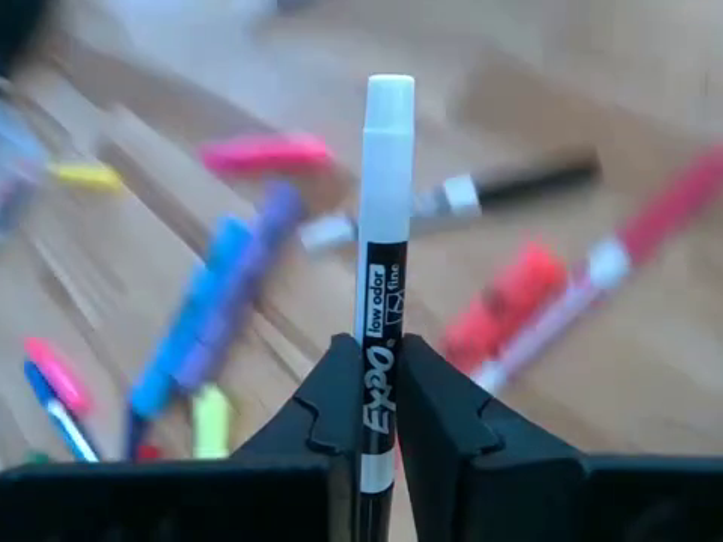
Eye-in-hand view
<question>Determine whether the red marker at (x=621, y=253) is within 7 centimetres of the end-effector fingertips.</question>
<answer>No</answer>
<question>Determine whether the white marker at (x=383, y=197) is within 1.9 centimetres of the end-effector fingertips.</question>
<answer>No</answer>
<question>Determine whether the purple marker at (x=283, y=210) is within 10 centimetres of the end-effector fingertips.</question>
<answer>No</answer>
